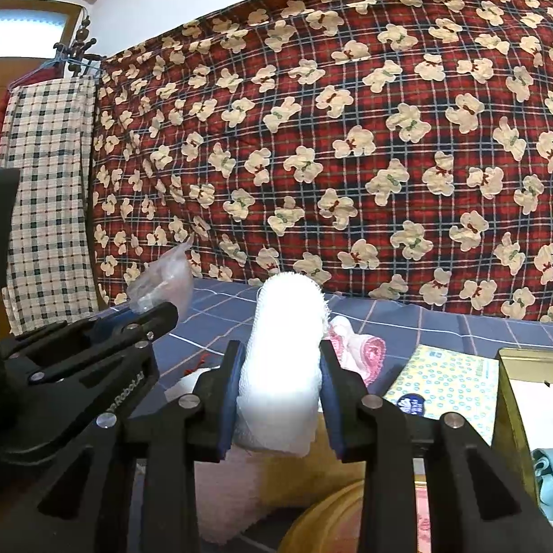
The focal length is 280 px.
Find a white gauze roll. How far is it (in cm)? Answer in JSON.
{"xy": [280, 382], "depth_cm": 9.3}
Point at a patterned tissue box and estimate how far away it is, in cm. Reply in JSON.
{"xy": [438, 382], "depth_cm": 18.2}
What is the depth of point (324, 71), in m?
0.429
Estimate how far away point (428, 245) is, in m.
0.431
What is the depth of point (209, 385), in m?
0.086
